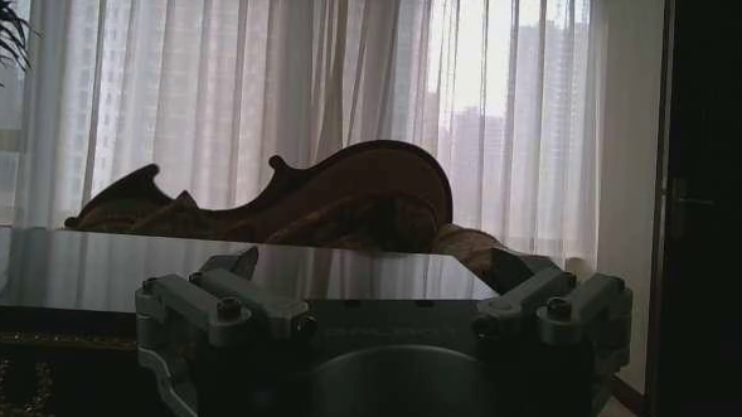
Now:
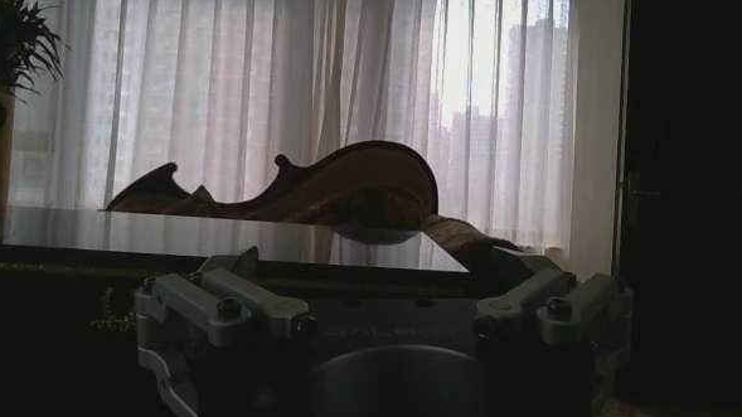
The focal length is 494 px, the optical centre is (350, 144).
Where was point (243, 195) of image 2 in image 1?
[235, 200]
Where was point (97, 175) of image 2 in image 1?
[75, 178]
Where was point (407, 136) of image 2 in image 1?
[415, 136]
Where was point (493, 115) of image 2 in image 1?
[509, 113]
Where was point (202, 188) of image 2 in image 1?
[185, 193]
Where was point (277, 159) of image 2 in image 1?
[272, 161]
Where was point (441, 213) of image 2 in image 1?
[456, 222]
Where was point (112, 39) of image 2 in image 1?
[92, 29]
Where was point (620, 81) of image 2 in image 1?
[661, 73]
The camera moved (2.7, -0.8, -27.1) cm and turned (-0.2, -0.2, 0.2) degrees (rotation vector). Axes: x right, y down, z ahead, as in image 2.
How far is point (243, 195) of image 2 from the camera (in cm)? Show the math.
Same point in image 1: (235, 200)
Lens distortion: small
With the camera's turn undone = (235, 200) rotated by (0.2, 0.2, -0.2) degrees = (237, 199)
Shift in x = 237 - 243 = -6 px, too small to triangulate
Depth ≈ 300.0 cm
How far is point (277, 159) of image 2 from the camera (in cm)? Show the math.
Same point in image 1: (272, 161)
Lens distortion: small
With the camera's turn undone = (272, 161) rotated by (0.2, 0.2, -0.2) degrees = (274, 160)
Shift in x = 274 - 277 = -3 px, too small to triangulate
Depth ≈ 245.3 cm
